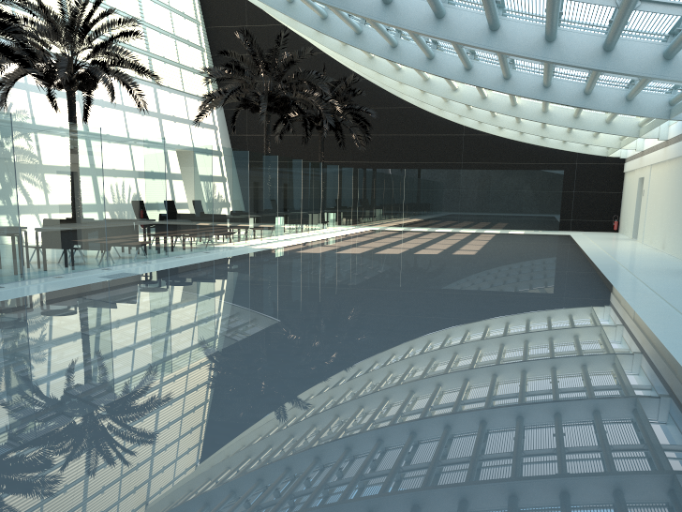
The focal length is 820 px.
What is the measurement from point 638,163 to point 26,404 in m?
30.5

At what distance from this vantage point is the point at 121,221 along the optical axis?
17.0m

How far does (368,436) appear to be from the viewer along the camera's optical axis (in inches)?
206

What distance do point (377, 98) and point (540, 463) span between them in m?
36.7

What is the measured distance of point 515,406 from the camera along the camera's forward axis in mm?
6102

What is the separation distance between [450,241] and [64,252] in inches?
657

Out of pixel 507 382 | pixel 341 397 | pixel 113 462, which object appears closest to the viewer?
pixel 113 462

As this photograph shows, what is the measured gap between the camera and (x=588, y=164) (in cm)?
3847

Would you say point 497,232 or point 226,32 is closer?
point 497,232

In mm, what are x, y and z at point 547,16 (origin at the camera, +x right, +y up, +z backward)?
(3007, 3415, -12860)

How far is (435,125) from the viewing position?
131 feet

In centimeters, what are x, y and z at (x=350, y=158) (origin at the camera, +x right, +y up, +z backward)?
(46, 459, -4093)

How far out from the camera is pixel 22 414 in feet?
18.4

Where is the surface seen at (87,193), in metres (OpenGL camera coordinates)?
(-4.77, 1.14, -15.76)

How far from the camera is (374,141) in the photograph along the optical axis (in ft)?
133

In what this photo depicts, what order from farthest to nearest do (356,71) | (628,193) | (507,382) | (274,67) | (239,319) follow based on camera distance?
1. (356,71)
2. (628,193)
3. (274,67)
4. (239,319)
5. (507,382)

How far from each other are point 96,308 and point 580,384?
264 inches

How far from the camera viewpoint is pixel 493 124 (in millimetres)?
32852

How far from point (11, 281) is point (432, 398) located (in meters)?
9.34

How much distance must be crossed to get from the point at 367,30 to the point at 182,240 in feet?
22.7

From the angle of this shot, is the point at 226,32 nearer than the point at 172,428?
No

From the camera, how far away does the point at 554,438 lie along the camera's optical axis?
5275mm

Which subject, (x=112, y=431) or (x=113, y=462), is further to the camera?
(x=112, y=431)
